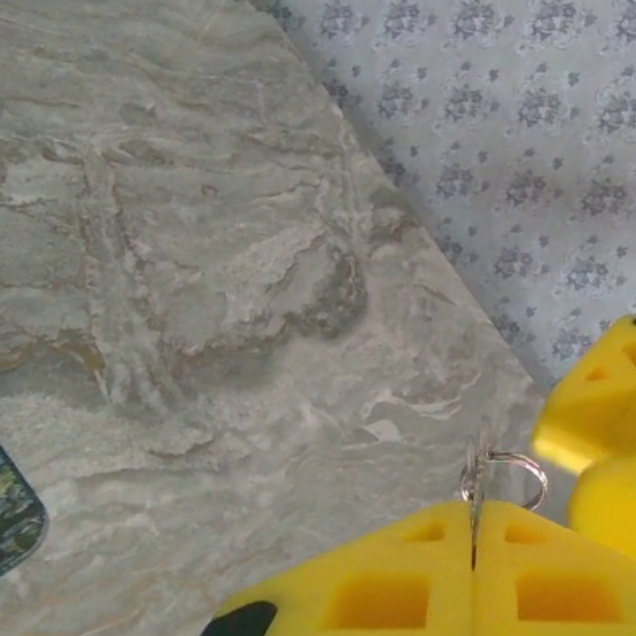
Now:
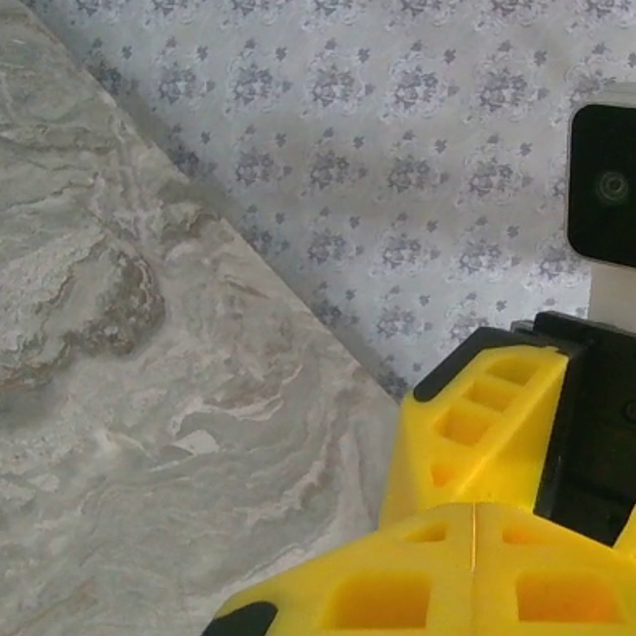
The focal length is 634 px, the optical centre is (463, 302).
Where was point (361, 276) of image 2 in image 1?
[543, 295]
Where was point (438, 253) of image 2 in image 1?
[625, 280]
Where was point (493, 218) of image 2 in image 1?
out of view
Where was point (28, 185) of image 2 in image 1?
[269, 181]
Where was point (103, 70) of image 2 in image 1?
[334, 86]
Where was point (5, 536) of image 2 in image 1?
[226, 482]
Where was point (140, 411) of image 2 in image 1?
[339, 392]
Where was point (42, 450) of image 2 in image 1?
[260, 412]
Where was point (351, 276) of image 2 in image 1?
[534, 294]
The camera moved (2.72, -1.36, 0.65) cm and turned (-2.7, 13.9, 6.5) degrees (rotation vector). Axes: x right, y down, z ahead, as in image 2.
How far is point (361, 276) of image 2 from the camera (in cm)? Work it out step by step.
Same point in image 1: (543, 295)
Lens distortion: small
Without the rotation = (543, 295) rotated by (2.7, -13.9, -6.5) degrees = (386, 265)
Shift in x = 386 - 361 = 25 px
Pixels from centre = 386 - 463 = -77 px
Depth = (focal length * move right - pixels from centre * move ahead) / shift = (634 * 2.72 - (-77) * 0.65) / 25 = (1724.48 - (-50.05)) / 25 = 1774.53 / 25 = 71.0 cm
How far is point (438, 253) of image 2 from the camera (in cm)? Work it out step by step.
Same point in image 1: (625, 280)
Lens distortion: small
Without the rotation = (625, 280) rotated by (2.7, -13.9, -6.5) degrees = (463, 242)
Shift in x = 463 - 438 = 25 px
Pixels from centre = 463 - 463 = 0 px
Depth = (focal length * move right - pixels from centre * move ahead) / shift = (634 * 2.72 - 0 * 0.65) / 25 = (1724.48 - 0) / 25 = 1724.48 / 25 = 69.0 cm
